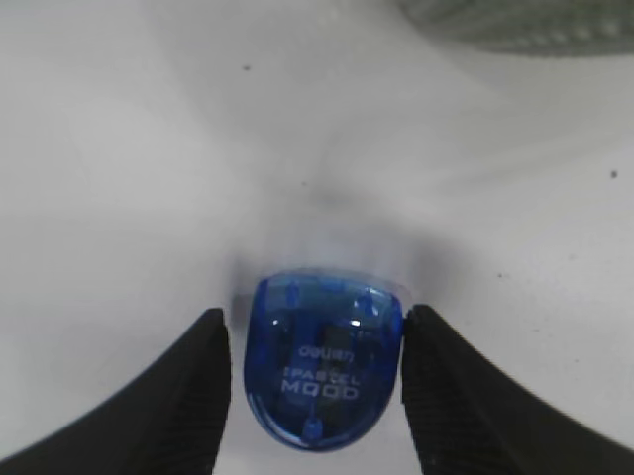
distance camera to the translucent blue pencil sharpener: 115 millimeters
